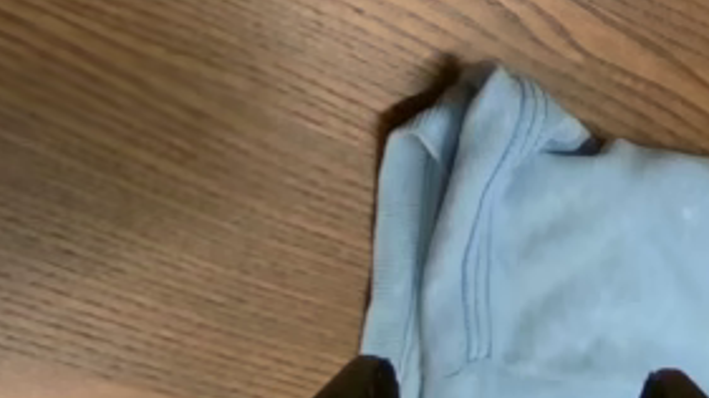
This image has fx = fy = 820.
the spot at pixel (x=283, y=328) camera depth (cm): 26.9
the spot at pixel (x=263, y=308) observed depth (cm): 26.5
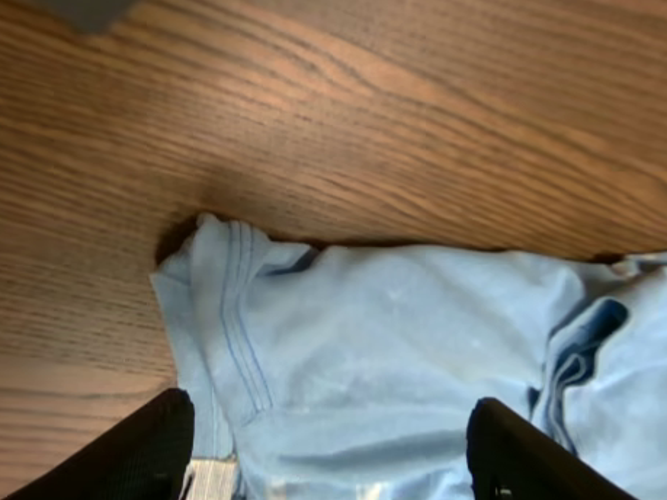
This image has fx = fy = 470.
the spot at pixel (x=189, y=380) camera depth (cm): 21.5
the spot at pixel (x=205, y=272) observed depth (cm): 19.7
